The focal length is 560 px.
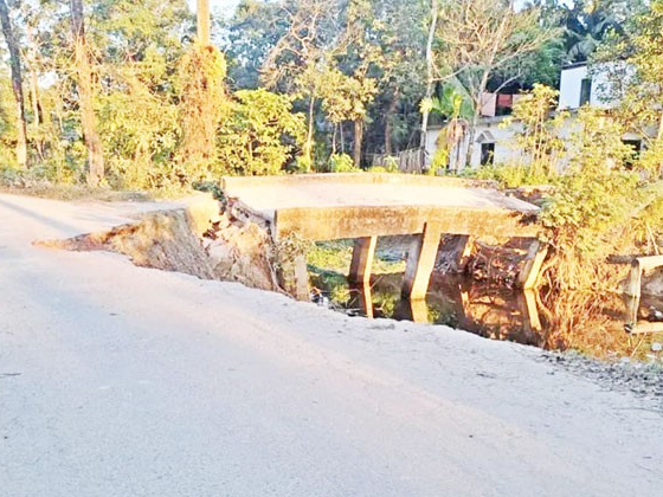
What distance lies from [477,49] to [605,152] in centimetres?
999

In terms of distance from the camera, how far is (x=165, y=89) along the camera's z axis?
15161 millimetres

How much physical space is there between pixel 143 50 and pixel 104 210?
41.3ft

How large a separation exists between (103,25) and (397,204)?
47.4 feet

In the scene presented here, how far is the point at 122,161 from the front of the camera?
12753mm

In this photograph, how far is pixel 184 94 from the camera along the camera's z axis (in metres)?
12.4

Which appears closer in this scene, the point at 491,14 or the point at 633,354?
the point at 633,354

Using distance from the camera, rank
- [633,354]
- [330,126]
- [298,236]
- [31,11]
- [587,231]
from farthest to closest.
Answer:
[330,126], [31,11], [587,231], [298,236], [633,354]

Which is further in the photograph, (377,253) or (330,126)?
(330,126)

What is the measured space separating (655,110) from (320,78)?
34.2 feet

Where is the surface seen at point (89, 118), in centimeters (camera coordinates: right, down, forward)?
(-516, -277, 1199)

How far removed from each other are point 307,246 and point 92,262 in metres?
3.70

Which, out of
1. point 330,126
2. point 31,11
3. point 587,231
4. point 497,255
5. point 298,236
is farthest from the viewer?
point 330,126

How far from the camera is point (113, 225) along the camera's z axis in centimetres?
718

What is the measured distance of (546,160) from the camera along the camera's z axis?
46.4 feet

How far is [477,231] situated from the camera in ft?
32.5

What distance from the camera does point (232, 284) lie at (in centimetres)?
515

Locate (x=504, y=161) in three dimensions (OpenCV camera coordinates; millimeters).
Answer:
(5098, -2555, 16185)

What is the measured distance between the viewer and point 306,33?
21.5 metres

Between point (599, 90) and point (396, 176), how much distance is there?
846 cm

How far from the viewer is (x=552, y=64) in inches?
922

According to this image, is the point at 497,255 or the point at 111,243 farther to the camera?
the point at 497,255

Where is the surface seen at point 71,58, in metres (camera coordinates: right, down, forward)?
(-6.35, -4.65, 13.77)
